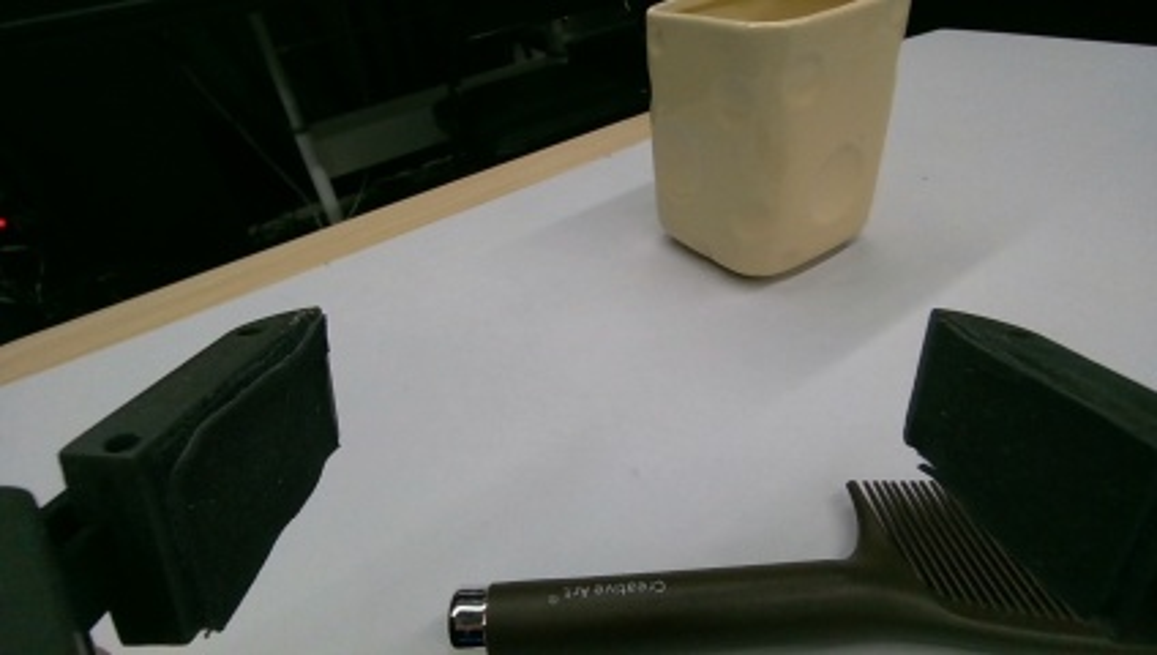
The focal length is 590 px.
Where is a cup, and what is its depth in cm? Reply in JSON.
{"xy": [773, 69], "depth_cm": 20.8}
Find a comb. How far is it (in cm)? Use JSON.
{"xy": [929, 585], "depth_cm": 14.4}
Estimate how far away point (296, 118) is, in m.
1.381
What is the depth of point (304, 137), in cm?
140.2
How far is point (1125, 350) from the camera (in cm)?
20.9
